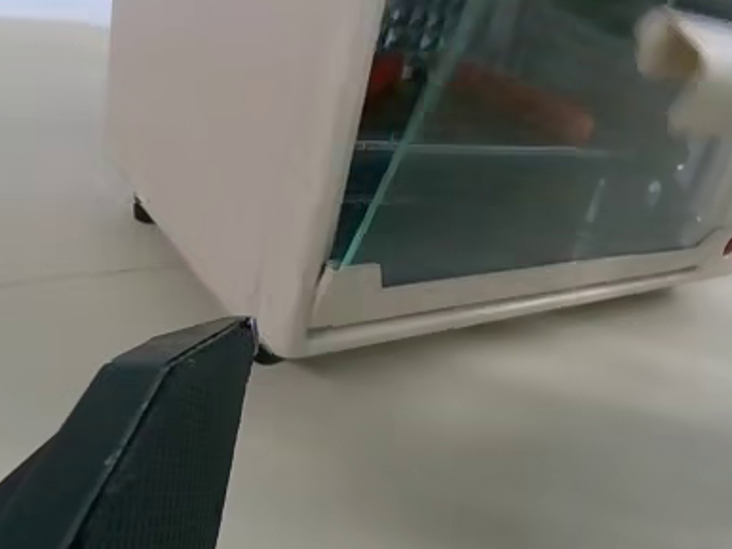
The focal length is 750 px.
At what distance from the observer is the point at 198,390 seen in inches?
3.31

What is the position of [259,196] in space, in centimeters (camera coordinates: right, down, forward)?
(-3.4, -2.6, 25.4)

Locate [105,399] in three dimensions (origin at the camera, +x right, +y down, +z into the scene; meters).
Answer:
(-0.024, 0.012, 0.073)

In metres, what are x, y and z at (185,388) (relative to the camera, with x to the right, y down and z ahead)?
(-0.019, 0.012, 0.080)

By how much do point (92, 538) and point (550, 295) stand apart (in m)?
0.30

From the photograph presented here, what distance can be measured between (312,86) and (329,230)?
0.04 metres

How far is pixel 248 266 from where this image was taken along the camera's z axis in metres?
0.27

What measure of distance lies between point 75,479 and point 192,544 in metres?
0.02

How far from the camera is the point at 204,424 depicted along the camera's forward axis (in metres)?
0.09

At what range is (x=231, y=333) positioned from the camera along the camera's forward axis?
96 mm

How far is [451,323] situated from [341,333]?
0.176 ft

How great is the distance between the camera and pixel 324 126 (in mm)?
221

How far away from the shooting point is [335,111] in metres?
0.22

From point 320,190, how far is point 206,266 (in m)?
0.08

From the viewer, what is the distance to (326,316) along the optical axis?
0.26 m

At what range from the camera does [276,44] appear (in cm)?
23.2

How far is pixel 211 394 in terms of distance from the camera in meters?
0.09
